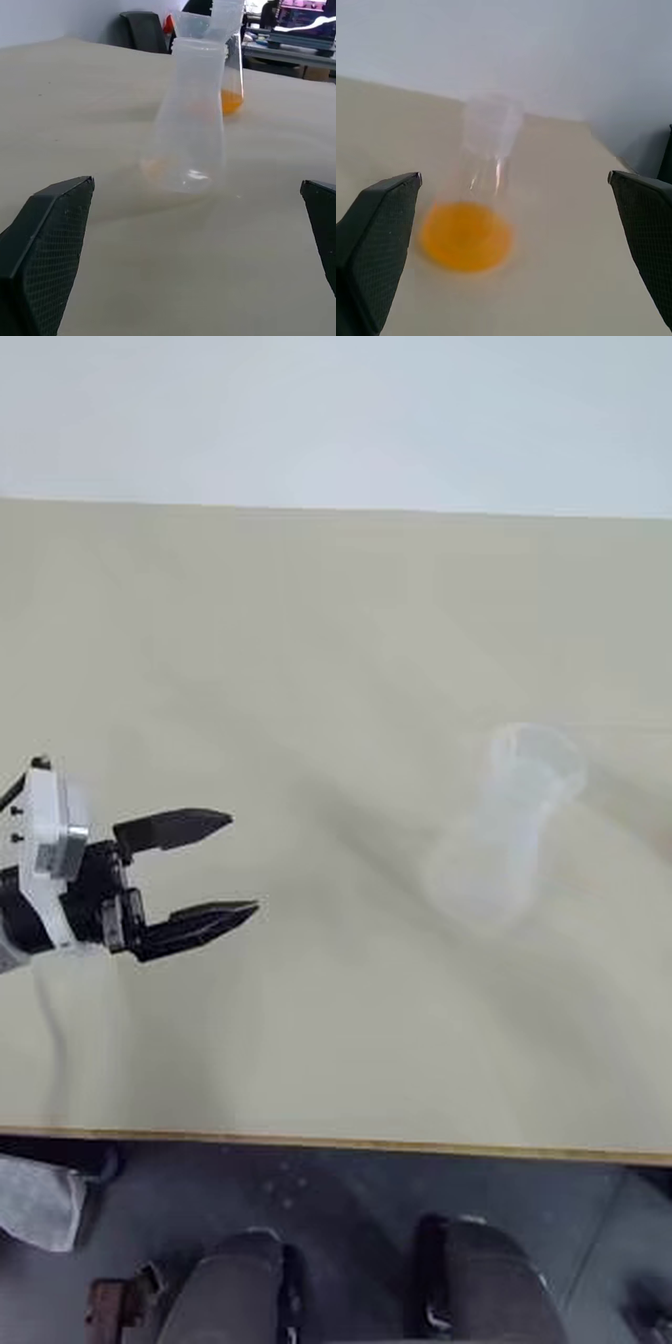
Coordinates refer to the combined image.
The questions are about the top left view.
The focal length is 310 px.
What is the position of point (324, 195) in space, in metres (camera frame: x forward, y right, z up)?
(0.090, 0.046, -0.008)

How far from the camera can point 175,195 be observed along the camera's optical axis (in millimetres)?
297

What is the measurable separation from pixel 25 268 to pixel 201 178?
24.7cm

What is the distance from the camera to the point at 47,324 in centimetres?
6.8

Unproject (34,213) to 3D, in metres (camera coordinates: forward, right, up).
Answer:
(0.070, -0.030, -0.010)

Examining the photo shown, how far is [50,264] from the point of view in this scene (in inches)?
2.69

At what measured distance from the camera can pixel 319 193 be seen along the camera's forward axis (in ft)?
0.304

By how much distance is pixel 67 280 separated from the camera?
78 millimetres

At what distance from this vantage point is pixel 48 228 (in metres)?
0.068

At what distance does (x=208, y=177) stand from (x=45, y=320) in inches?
9.65

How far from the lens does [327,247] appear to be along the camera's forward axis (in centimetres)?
8.5

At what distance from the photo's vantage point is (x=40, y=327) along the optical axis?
0.064m

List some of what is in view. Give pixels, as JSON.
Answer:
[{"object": "bottle", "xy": [189, 120]}]
